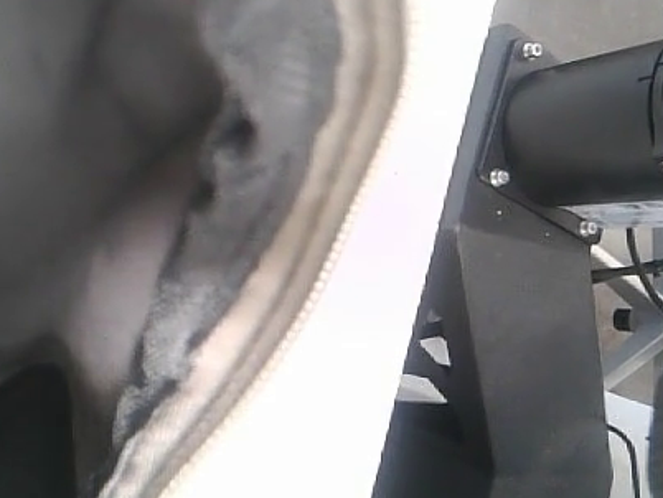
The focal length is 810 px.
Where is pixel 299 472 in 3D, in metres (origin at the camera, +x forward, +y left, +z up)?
(0.347, 0.013, -0.093)

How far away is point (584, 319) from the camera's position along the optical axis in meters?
0.482

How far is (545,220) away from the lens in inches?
16.93

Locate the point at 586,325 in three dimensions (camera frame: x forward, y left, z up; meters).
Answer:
(0.486, -0.152, -0.046)

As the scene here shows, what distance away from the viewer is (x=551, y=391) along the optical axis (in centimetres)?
50.9

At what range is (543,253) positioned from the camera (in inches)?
17.25

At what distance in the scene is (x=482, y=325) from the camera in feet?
1.452

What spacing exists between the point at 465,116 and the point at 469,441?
0.749 ft

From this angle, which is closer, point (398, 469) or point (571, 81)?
point (571, 81)

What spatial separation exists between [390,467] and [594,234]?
213 mm

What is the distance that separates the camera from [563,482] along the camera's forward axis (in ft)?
1.865

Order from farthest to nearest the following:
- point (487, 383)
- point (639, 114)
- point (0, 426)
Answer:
point (487, 383) > point (639, 114) > point (0, 426)

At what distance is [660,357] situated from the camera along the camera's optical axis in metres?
1.605

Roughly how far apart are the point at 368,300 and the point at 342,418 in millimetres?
52

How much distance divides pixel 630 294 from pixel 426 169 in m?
1.352

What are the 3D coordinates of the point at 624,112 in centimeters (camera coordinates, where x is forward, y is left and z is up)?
(34.9, -12.7, 5.9)

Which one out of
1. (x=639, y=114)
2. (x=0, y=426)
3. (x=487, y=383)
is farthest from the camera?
(x=487, y=383)

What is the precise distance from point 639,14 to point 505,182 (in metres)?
1.457

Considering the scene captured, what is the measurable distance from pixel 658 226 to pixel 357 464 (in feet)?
0.664

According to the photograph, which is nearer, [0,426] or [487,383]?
[0,426]

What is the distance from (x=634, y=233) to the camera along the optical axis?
17.34 inches

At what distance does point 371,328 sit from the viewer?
370 mm

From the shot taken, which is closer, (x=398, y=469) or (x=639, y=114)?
(x=639, y=114)
